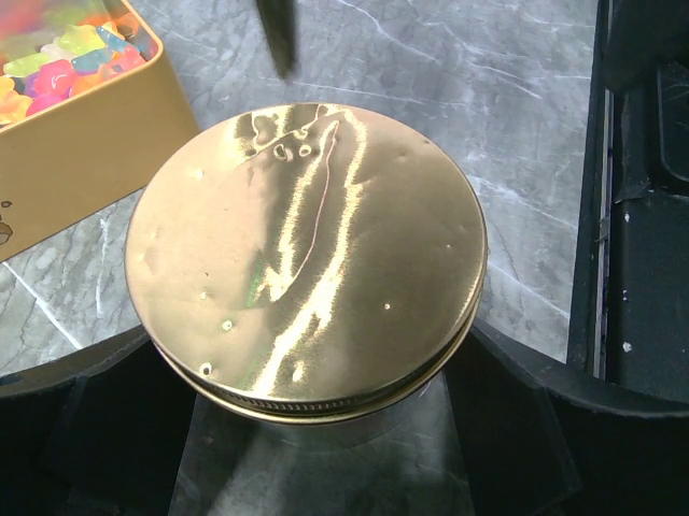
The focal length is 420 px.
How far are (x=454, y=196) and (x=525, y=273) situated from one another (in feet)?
0.267

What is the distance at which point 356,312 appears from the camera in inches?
3.30

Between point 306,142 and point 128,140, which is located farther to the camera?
point 128,140

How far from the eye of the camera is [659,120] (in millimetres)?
191

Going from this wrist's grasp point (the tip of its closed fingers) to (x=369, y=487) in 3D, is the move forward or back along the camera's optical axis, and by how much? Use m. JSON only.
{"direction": "back", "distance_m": 0.021}

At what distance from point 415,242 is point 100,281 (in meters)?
0.136

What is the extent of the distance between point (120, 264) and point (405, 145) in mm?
128

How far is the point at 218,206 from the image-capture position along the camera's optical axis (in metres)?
0.097

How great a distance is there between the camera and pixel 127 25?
0.212 m

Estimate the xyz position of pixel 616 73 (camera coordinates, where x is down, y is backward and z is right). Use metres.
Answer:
(-0.050, -0.110, 0.072)

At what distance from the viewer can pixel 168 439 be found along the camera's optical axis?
11.3 centimetres

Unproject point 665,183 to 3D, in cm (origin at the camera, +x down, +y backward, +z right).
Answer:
(-3.3, -17.8, 13.8)

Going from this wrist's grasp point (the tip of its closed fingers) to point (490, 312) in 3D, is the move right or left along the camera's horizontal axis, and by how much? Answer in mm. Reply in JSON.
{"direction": "right", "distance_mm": 60}

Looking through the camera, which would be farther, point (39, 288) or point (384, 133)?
point (39, 288)

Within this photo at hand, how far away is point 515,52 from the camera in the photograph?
229 mm

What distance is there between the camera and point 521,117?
205mm

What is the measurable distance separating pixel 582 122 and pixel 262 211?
7.10 inches

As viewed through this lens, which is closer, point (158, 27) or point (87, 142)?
point (87, 142)

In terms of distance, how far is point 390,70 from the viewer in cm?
22.4

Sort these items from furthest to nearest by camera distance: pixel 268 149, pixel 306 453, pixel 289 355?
pixel 306 453 → pixel 268 149 → pixel 289 355

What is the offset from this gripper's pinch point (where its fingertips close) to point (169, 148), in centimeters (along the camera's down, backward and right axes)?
(-6.7, -3.5, -7.0)

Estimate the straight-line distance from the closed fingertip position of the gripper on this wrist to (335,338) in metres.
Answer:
0.068

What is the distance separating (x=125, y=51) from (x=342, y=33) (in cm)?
11.7

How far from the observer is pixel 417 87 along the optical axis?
0.217m

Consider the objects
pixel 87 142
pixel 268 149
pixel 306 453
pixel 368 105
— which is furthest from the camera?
pixel 368 105

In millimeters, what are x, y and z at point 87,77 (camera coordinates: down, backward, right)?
(-91, -207, -127)

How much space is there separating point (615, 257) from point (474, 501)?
11.3cm
